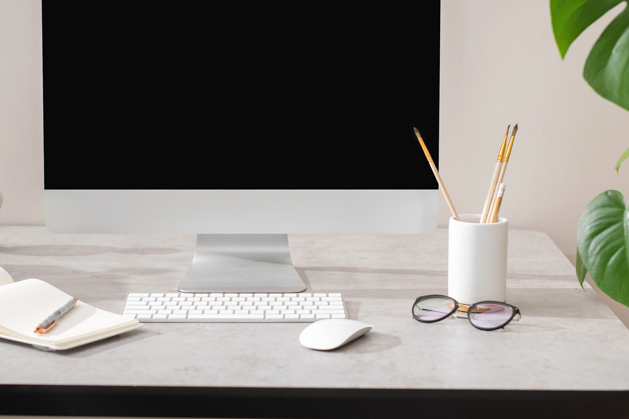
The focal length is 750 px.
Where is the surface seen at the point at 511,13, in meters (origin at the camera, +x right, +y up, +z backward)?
(0.37, 0.37, -1.45)

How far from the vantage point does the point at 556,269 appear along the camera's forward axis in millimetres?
1216

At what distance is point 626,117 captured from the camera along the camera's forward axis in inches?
58.8

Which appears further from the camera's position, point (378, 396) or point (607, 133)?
point (607, 133)

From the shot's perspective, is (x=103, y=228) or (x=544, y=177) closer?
(x=103, y=228)

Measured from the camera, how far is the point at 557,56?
1.47 metres

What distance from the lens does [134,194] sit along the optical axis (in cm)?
109

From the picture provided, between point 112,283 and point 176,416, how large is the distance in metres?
0.40

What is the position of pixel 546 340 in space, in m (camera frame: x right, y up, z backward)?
(0.27, -0.15, -0.90)

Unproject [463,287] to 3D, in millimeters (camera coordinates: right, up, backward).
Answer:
(196, -103, -1006)

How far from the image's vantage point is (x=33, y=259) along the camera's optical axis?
1237 mm

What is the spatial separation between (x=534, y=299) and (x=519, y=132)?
53cm

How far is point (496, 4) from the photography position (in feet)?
4.77

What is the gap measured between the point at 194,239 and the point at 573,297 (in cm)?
68

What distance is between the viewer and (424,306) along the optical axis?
101 cm

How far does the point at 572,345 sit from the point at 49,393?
1.90ft

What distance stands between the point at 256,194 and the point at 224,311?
21 centimetres

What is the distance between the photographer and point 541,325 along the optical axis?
0.95 metres

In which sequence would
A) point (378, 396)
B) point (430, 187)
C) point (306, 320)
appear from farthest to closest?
point (430, 187), point (306, 320), point (378, 396)

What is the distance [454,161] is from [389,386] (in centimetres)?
82

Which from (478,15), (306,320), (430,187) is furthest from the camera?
(478,15)

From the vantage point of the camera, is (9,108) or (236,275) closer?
(236,275)

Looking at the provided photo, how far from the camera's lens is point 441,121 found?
4.88 feet
